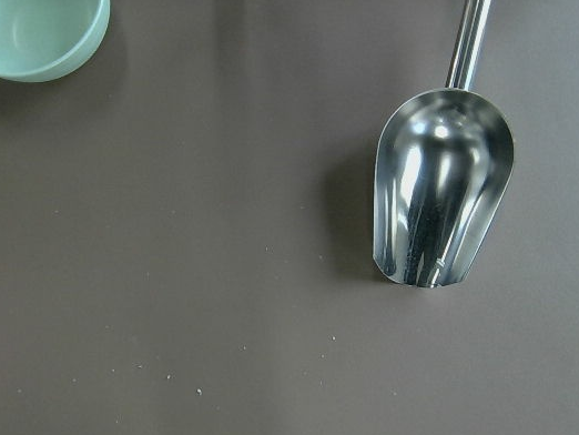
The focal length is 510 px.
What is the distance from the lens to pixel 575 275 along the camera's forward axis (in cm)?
39.3

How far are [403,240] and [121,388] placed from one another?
24.9cm

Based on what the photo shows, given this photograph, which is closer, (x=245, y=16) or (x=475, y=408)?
(x=475, y=408)

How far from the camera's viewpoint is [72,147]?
1.406ft

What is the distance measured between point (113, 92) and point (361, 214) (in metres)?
0.232

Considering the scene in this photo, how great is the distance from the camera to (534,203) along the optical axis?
401 mm

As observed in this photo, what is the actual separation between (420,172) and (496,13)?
15.2 cm

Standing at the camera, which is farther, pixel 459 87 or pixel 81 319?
pixel 81 319

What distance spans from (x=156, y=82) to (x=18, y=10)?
5.29 inches

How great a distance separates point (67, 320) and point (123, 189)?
115 mm

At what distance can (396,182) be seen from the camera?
38.5 cm

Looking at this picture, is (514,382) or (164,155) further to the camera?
(164,155)

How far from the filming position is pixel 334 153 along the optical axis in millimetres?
415

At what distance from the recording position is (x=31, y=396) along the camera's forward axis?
405 mm

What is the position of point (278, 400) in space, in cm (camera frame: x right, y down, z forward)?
(-0.8, 14.0, 39.4)

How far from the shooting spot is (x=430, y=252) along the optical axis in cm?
38.7

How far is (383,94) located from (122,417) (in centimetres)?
33.0

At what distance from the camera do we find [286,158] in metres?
0.417

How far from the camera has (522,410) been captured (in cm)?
38.4

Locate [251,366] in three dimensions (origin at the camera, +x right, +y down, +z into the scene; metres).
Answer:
(-0.030, 0.116, 0.398)

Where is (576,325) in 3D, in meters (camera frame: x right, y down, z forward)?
(0.214, 0.081, 0.389)

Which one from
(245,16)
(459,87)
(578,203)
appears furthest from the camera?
(245,16)

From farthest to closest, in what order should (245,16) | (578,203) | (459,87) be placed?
(245,16), (578,203), (459,87)
